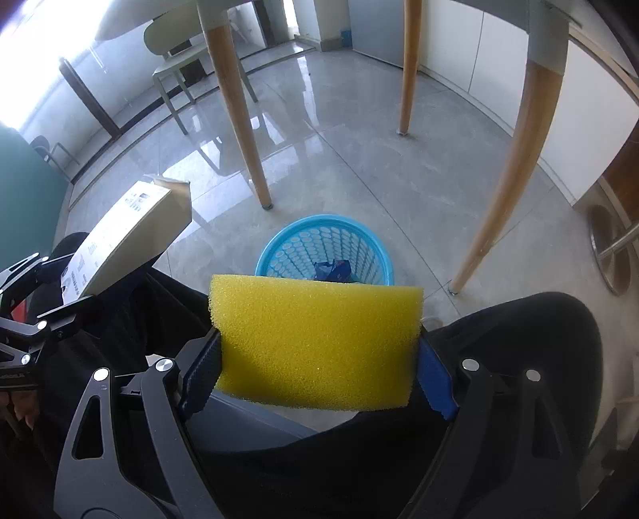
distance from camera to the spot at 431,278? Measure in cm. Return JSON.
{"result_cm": 66.8}
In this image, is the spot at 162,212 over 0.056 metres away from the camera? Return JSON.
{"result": true}
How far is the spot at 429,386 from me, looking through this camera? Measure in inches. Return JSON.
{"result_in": 2.9}
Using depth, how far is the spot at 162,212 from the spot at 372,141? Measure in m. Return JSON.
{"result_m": 0.944}
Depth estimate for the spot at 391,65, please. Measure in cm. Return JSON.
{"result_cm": 120.3}
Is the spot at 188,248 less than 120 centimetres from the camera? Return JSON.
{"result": true}
